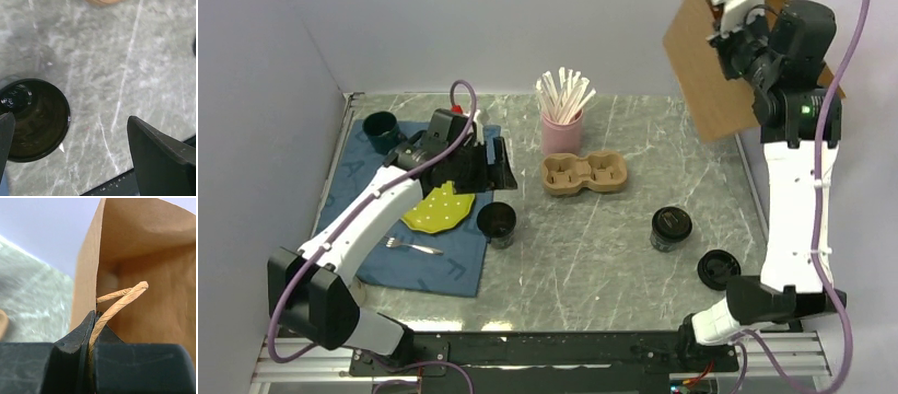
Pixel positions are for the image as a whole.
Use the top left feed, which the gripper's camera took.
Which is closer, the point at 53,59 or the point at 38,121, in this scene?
the point at 38,121

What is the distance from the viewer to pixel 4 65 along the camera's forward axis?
282 mm

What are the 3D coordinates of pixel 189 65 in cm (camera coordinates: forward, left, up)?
(47.3, -18.9, 6.9)

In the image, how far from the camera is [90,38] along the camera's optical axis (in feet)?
1.11

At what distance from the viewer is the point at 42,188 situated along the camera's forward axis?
36.6 centimetres

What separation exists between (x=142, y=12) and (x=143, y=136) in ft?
1.03

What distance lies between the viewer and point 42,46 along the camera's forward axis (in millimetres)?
302

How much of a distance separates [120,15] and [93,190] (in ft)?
1.06

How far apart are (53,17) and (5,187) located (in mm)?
260

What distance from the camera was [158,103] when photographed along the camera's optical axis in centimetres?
45.7

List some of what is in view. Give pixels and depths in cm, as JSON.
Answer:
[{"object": "open cup", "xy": [35, 120], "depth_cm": 29.1}]

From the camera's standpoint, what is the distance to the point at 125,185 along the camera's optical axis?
0.47 meters

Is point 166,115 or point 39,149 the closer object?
point 39,149

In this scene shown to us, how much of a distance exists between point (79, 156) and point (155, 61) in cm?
22.4

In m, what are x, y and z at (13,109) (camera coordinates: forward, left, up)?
(0.295, 0.117, -0.016)

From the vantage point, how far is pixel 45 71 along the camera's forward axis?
314 millimetres

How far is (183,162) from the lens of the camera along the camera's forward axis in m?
0.08
